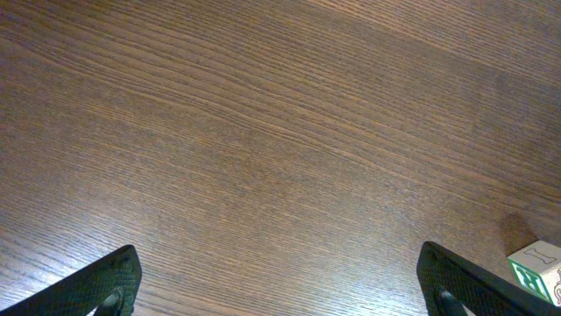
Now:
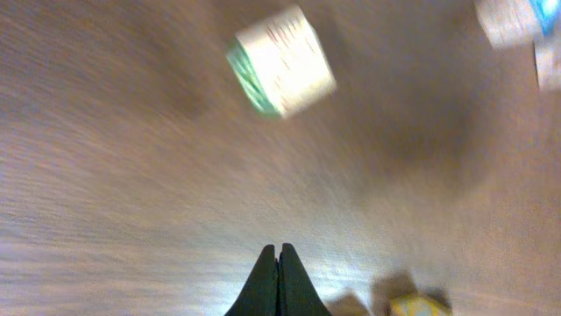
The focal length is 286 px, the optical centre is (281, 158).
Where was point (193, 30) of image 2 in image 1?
[489, 245]
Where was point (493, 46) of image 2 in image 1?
out of view
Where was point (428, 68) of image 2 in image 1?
out of view
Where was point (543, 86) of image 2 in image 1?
out of view
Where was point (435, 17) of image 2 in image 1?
out of view
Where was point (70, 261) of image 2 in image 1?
out of view
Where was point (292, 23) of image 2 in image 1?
out of view
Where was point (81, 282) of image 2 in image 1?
out of view
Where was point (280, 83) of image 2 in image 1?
out of view
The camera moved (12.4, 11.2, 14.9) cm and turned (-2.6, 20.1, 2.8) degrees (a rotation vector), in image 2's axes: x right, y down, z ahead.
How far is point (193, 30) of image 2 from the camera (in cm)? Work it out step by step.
In image 1: (489, 245)
Lens distortion: small
Without the rotation = (489, 245) rotated by (2.6, -20.1, -2.8) degrees = (364, 212)
Parallax in y = 212 − 30 = 182 px
Pixels from centre = 212 − 158 = 54 px
Depth = (focal length × move down − pixels from centre × move ahead) ÷ parallax = (286 × 11.2 − 54 × 14.9) ÷ 182 = (3203.2 − 804.6) ÷ 182 = 2398.6 ÷ 182 = 13.2 cm
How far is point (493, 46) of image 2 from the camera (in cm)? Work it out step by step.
In image 1: out of view, so can't triangulate
Estimated depth ≈ 20.9 cm
